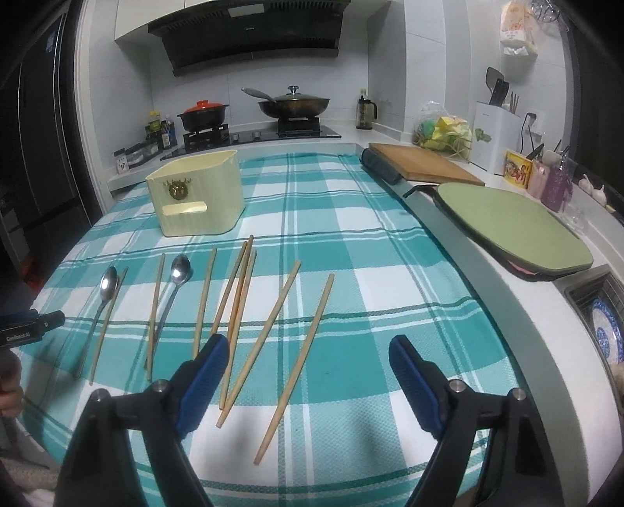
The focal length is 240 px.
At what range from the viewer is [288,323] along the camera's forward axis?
254mm

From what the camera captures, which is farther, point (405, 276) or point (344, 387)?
point (405, 276)

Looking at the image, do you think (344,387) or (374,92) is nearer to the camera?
(344,387)

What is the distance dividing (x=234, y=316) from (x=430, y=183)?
0.433 metres

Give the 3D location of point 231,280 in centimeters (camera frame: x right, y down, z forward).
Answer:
(-10.1, 1.4, 30.6)

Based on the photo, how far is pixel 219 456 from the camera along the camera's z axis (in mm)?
142

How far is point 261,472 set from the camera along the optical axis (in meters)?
0.133

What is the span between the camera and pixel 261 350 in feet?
0.750

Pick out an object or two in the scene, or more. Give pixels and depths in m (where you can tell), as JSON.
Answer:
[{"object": "wooden board", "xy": [425, 164], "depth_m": 0.476}, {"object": "plate", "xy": [607, 332]}, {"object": "green board", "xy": [511, 226], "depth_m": 0.272}, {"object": "holder", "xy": [195, 193], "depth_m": 0.348}]

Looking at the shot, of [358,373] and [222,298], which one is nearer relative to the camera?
[358,373]

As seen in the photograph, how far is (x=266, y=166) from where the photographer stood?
703mm

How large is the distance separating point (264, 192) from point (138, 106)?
107.1 centimetres

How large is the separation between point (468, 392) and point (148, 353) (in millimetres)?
285

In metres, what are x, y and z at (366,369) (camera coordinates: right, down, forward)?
(0.055, 0.093, 0.207)

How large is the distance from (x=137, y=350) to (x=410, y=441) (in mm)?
296

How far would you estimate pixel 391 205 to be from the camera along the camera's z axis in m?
0.469

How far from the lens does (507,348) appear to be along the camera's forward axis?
19.8 centimetres

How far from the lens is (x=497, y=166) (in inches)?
22.06
